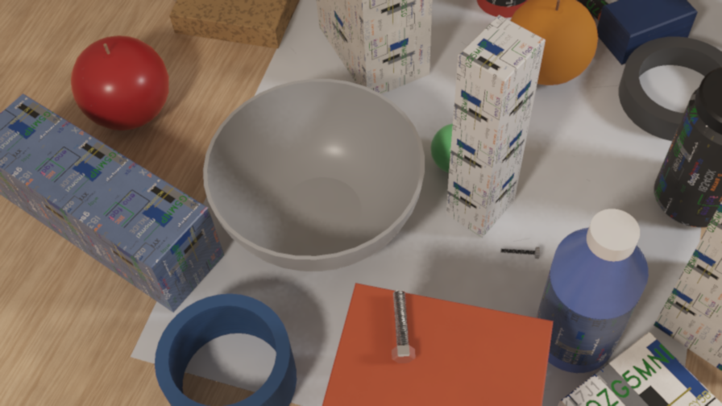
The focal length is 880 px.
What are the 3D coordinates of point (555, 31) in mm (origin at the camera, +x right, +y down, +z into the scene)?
(165, -145, 747)

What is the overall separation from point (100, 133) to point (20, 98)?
87mm

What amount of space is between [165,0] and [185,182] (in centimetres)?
22.7

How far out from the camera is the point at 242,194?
28.52 inches

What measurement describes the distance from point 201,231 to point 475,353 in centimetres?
23.7

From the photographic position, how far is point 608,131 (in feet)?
2.538

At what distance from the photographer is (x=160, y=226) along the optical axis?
651 mm

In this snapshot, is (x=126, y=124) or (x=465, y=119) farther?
(x=126, y=124)

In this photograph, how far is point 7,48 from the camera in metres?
0.858

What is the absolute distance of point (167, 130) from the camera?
795mm

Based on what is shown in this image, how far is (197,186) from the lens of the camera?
0.760 meters

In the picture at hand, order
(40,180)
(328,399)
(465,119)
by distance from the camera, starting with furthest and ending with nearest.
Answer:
(40,180) > (465,119) > (328,399)

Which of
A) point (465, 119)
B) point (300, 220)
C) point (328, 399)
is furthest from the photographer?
point (300, 220)

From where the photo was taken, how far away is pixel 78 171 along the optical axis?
682 millimetres

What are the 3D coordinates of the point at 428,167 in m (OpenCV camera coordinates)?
(0.058, -0.031, 0.761)

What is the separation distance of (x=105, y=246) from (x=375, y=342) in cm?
23.8

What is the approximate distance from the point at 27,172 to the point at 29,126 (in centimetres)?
4.6

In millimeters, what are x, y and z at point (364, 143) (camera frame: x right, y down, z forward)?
(3, -50, 746)

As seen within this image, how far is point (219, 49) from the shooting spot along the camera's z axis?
0.846 metres

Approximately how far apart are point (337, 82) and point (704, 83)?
280mm

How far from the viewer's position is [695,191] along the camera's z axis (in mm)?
675

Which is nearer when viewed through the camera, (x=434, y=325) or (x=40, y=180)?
(x=434, y=325)
